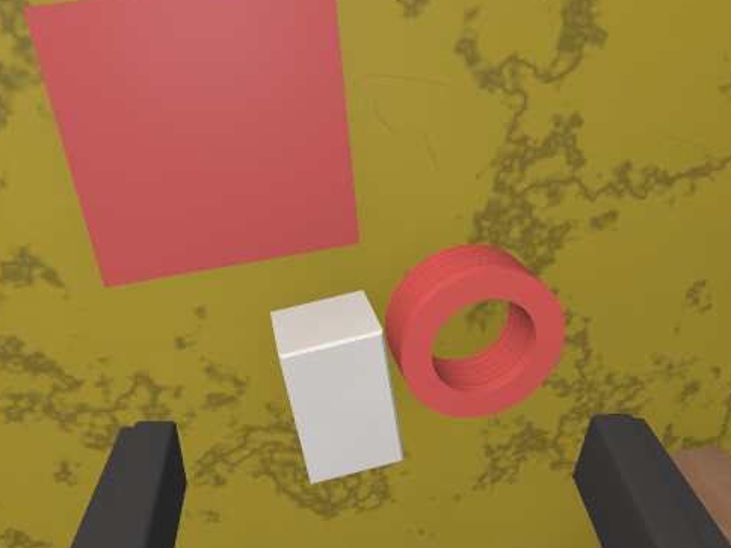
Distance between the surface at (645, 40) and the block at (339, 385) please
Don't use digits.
five inches
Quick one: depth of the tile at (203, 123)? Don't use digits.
six inches
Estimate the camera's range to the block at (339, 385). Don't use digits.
seven inches
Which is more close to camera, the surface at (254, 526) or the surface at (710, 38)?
the surface at (710, 38)
